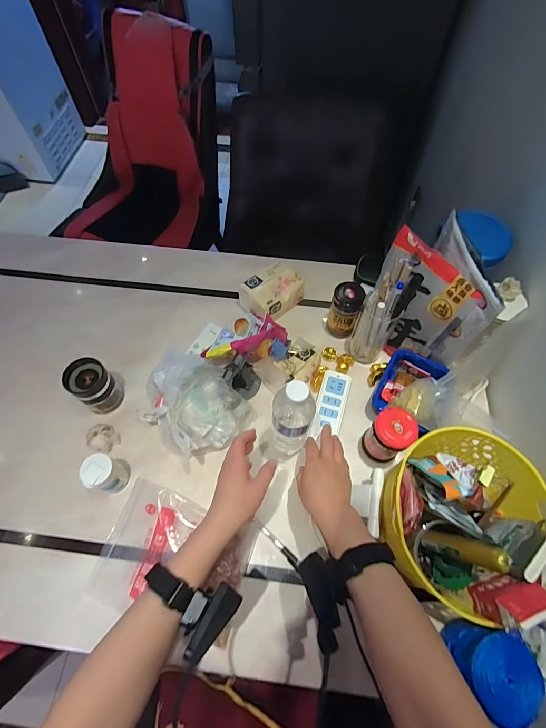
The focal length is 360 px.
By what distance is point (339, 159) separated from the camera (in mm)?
976

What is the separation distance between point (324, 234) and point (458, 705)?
1.08 metres

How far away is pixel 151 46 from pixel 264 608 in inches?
65.77

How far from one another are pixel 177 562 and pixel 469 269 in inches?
22.91

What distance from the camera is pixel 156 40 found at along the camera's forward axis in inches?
47.39

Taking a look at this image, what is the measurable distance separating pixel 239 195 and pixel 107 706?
3.790 ft

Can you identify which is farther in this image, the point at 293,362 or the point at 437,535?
the point at 293,362

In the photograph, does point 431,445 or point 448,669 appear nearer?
point 448,669

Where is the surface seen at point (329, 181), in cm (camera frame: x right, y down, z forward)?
(16.3, -52.4, 102.4)

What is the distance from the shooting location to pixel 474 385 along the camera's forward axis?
73.2cm

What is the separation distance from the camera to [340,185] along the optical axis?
3.345 feet

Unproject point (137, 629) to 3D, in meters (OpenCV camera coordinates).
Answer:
(-0.131, 0.257, 0.345)

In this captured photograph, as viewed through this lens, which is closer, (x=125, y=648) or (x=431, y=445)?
(x=125, y=648)

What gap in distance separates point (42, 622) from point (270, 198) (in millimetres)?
1115

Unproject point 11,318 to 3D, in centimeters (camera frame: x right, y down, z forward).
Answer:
(-61.3, -10.6, 83.6)

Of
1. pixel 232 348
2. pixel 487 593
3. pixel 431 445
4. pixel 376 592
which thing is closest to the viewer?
pixel 376 592

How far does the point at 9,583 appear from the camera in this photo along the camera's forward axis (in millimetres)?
576

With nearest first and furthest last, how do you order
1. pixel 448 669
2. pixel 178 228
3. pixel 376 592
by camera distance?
pixel 448 669
pixel 376 592
pixel 178 228

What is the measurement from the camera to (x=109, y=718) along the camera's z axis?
303mm

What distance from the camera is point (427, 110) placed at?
1.35m

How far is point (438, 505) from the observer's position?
0.50m

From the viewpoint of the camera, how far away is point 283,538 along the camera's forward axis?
1.974ft

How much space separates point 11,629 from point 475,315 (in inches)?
34.38
